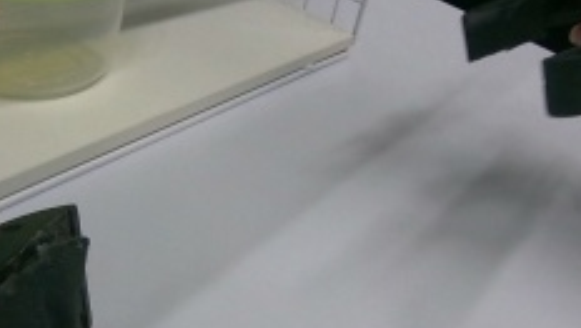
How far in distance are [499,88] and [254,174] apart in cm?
24.2

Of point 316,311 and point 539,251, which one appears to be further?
point 539,251

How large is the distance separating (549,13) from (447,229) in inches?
4.50

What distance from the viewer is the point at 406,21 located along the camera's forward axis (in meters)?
0.495

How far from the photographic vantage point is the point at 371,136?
331 mm

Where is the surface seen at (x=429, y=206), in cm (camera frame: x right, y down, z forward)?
(7.4, 2.3, 28.7)

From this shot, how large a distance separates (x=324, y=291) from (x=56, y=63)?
15.9 cm

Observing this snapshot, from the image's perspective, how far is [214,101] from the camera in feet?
1.010

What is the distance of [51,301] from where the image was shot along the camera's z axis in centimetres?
7.8

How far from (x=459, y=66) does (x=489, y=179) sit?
0.501 ft

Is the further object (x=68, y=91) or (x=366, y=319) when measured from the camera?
(x=68, y=91)

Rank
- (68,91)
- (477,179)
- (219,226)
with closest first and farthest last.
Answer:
1. (219,226)
2. (68,91)
3. (477,179)

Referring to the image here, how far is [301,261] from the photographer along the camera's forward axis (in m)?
0.236

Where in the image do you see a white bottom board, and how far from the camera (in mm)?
[21,123], 246 mm

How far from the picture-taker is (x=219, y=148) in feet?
0.946

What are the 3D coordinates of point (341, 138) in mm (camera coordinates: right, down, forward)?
(30, -14, 321)

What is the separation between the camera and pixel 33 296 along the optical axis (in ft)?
0.242

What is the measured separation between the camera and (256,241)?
23.9 centimetres
